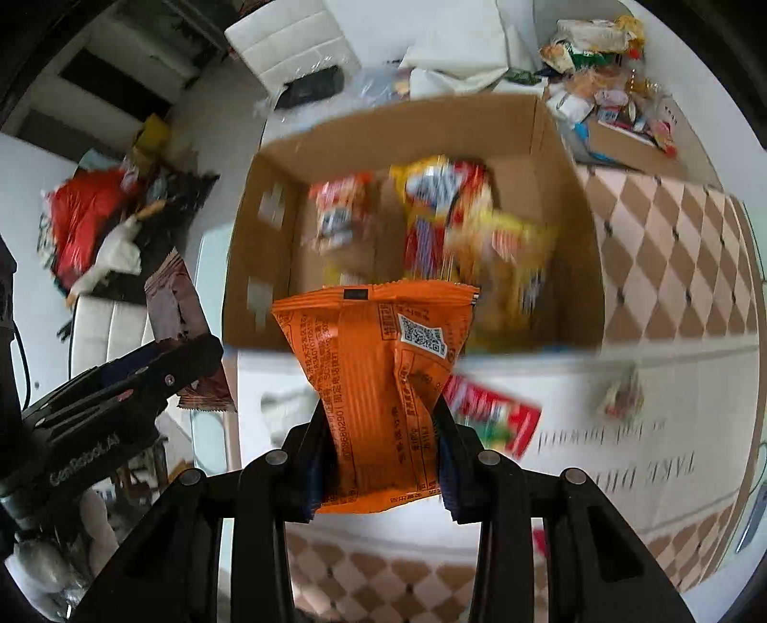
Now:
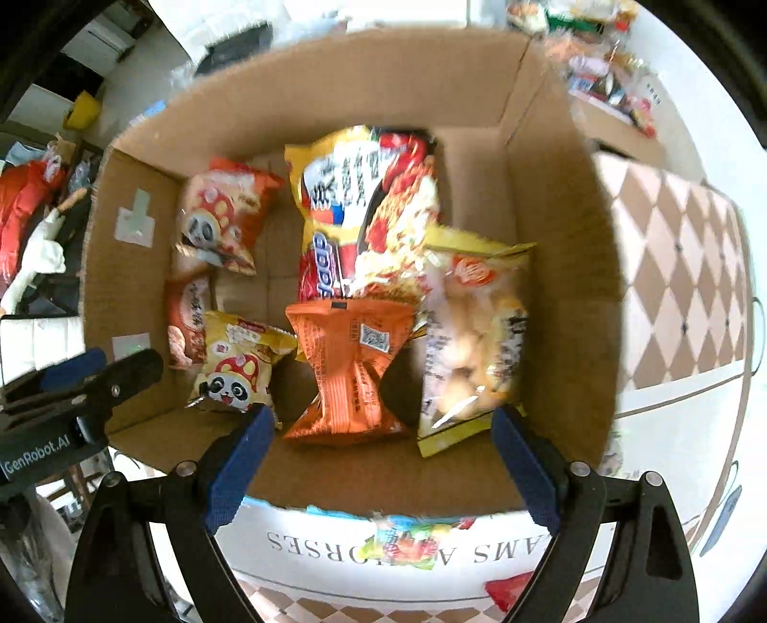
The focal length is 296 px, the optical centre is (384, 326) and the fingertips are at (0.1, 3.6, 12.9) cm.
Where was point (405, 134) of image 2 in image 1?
[469, 160]
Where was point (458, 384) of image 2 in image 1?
[495, 312]
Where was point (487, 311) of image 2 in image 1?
[514, 266]
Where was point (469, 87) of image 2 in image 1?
[504, 131]
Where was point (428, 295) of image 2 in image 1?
[484, 254]
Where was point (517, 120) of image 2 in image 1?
[537, 151]
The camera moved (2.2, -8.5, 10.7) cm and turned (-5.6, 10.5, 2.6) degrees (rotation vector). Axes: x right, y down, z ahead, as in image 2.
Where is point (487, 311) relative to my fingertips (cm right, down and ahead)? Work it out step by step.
In image 1: (514, 266)
Lens distortion: too large to triangulate
Depth ≈ 16.5 cm
Right of the camera ≈ 6.0 cm
Down from the camera ≈ -0.9 cm
From the fingertips = (right, down, depth) − fingertips = (6.0, -0.9, 16.5) − (0.1, 3.6, 12.9) = (5.9, -4.5, 3.6) cm
Between the fingers? no
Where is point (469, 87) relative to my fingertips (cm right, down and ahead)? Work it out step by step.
In image 1: (504, 131)
Lens distortion: too large to triangulate
Depth ≈ 16.0 cm
Right of the camera ≈ 6.3 cm
Down from the camera ≈ -17.9 cm
From the fingertips = (right, down, depth) − fingertips = (6.3, -17.9, 16.0) − (0.1, 3.6, 12.9) = (6.2, -21.5, 3.1) cm
Between the fingers? no
